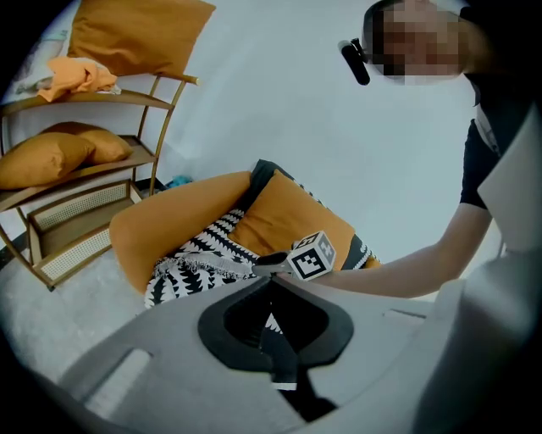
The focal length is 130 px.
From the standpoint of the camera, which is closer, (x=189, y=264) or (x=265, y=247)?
(x=189, y=264)

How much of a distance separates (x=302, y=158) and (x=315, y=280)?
0.62 meters

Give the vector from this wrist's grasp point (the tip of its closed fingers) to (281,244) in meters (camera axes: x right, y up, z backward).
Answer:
(0.029, -0.060, -0.368)

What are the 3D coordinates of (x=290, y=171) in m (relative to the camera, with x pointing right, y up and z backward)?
(0.101, 0.242, -0.691)

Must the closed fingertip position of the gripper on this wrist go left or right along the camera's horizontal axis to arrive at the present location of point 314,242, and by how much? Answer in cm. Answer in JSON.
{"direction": "right", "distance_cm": 7.1}

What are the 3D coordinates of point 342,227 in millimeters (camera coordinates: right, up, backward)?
(358, -66, -599)

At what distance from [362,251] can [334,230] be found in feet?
1.25

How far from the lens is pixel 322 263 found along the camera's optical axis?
0.722ft

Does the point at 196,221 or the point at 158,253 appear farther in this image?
the point at 196,221

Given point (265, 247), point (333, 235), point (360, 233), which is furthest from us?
point (360, 233)

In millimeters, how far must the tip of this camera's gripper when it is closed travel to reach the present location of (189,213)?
276

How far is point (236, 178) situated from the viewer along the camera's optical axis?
0.54 m

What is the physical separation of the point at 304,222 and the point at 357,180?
0.45 metres

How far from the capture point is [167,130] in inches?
24.70

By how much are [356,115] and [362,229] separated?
705mm

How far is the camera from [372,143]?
54.9 cm

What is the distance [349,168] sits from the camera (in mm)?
632

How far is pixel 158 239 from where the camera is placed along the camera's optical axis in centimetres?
20.9

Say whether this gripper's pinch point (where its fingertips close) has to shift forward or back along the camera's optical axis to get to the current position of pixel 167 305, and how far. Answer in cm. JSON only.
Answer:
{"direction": "back", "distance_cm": 5.8}

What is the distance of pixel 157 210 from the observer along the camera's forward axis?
20.3 cm

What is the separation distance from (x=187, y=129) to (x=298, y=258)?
93.9 centimetres

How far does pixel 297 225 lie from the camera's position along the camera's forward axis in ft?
1.67

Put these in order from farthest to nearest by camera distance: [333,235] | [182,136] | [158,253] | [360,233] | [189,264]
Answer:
[360,233] > [182,136] > [333,235] > [189,264] > [158,253]

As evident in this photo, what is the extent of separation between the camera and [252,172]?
634 mm

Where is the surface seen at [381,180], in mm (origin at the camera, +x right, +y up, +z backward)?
(665, 205, -624)

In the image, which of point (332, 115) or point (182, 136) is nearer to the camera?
point (332, 115)
